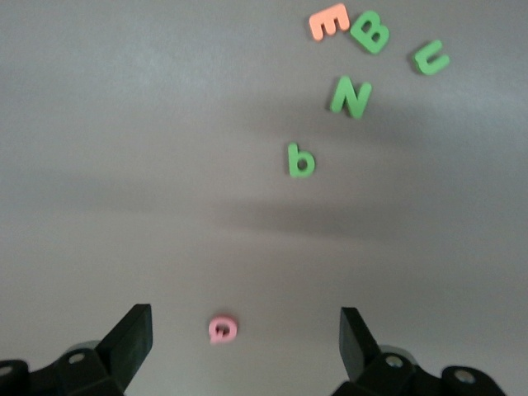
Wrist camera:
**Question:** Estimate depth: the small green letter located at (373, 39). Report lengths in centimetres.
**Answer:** 27.8

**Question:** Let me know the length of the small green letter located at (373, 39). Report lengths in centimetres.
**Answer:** 3.2

